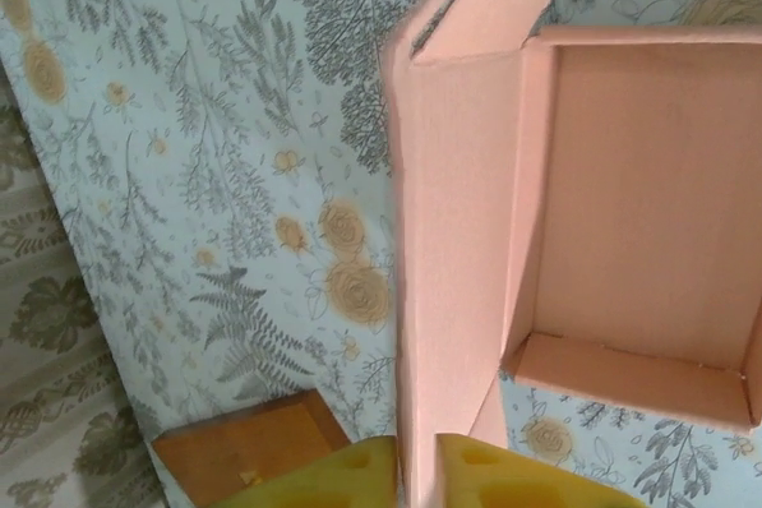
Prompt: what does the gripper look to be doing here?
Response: closing a box lid

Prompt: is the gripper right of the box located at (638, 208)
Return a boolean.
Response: false

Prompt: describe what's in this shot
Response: Yellow gripper fingers are at the lid of an open, empty pink box on a floral-patterned surface, with a smaller brown box at the lower left.

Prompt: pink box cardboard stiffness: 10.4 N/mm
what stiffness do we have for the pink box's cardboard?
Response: The pink box's cardboard stiffness is 10.4 N/mm.

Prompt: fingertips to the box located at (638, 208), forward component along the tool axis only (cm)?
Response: 13.8 centimetres

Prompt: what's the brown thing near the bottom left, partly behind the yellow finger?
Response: a small open-topped box

